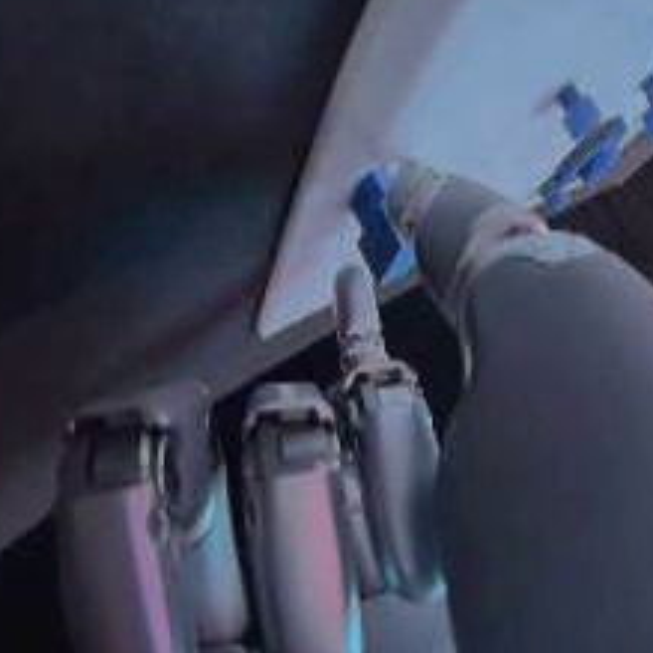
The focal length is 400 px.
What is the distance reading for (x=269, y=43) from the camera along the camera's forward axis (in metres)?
0.078

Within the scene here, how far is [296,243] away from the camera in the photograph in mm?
141

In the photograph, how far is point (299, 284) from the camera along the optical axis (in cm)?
17.3

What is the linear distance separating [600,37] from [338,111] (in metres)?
0.084

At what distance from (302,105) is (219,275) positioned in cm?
6.3

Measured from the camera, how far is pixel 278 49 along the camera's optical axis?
80 millimetres

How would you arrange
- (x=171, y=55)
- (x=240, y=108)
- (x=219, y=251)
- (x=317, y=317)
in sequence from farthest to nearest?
1. (x=317, y=317)
2. (x=219, y=251)
3. (x=240, y=108)
4. (x=171, y=55)

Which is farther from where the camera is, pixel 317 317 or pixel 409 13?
pixel 317 317

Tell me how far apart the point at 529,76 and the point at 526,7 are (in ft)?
0.101

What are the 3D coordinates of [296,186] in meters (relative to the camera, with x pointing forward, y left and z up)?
(0.125, 0.010, 0.034)

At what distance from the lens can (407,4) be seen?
0.234ft

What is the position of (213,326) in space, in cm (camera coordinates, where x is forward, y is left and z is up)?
(17.4, 4.9, 0.0)

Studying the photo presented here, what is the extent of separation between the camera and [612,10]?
0.264 feet

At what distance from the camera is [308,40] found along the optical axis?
0.268 ft

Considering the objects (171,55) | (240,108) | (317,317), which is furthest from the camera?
(317,317)

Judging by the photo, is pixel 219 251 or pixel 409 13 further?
pixel 219 251

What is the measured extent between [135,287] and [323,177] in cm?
6.2

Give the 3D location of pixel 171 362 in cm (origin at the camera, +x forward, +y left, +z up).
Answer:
(17.6, 6.8, -1.2)

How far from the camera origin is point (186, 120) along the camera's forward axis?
0.084 m

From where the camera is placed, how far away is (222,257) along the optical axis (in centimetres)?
13.7

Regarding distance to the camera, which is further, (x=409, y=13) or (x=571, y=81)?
(x=571, y=81)
